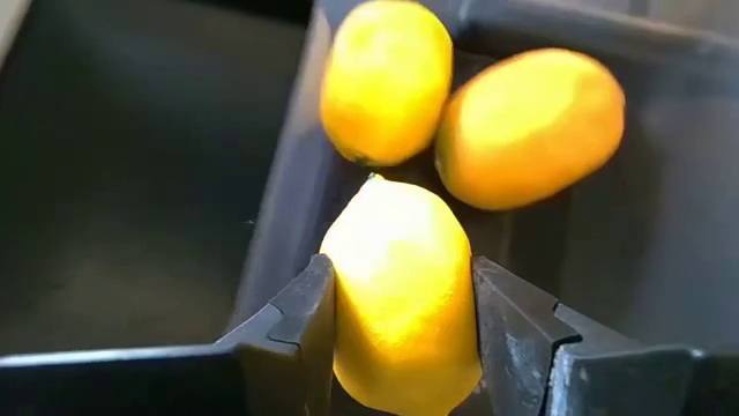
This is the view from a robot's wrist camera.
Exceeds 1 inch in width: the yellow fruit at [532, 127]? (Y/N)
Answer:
Y
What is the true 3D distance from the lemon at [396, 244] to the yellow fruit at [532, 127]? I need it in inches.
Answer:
about 2.8 inches
